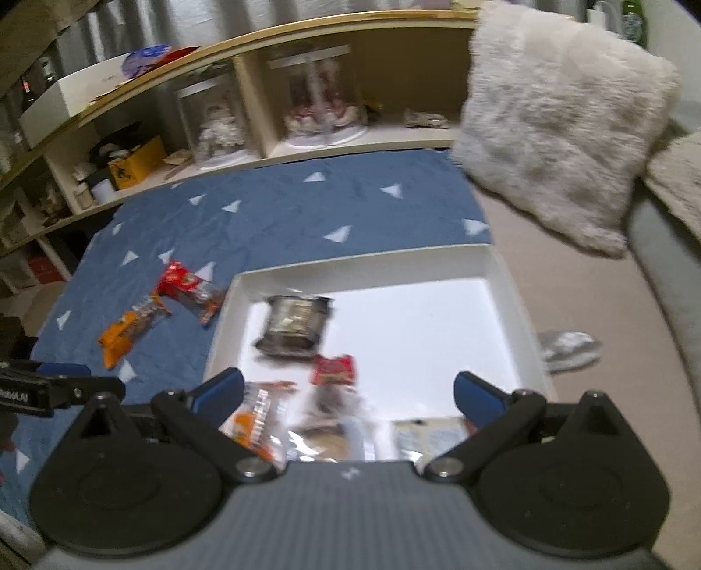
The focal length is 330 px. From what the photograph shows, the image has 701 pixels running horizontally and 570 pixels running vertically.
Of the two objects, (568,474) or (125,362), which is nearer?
(568,474)

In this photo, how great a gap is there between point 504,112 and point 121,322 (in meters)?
0.652

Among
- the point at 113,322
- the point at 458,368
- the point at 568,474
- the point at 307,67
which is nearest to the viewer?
the point at 568,474

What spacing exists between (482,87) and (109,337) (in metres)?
0.690

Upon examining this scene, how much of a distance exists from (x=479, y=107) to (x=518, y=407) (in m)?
0.531

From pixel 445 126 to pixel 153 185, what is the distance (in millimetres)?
735

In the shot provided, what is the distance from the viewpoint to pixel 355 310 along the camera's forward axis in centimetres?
38.7

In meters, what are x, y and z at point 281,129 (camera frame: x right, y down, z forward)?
(-0.162, -0.403, 0.691)

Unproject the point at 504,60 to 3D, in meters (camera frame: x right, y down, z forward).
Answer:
(0.239, -0.368, 0.361)

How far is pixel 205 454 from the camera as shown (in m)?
0.060

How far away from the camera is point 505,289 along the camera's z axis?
32.5cm

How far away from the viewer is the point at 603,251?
0.393 meters

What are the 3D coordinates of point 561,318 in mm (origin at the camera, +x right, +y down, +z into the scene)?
(268, 24, 351)

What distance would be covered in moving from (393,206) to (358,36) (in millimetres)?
534

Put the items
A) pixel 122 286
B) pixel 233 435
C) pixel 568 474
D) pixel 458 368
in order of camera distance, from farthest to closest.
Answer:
1. pixel 122 286
2. pixel 458 368
3. pixel 233 435
4. pixel 568 474

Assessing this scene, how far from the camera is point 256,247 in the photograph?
481mm

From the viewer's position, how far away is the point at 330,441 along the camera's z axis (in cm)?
25.9

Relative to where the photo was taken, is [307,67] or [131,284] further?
[307,67]

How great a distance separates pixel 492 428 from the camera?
6.9 centimetres

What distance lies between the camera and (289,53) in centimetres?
50.7

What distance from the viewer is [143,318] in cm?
40.3

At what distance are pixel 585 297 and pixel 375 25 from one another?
1.841ft

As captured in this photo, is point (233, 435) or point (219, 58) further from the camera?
point (219, 58)
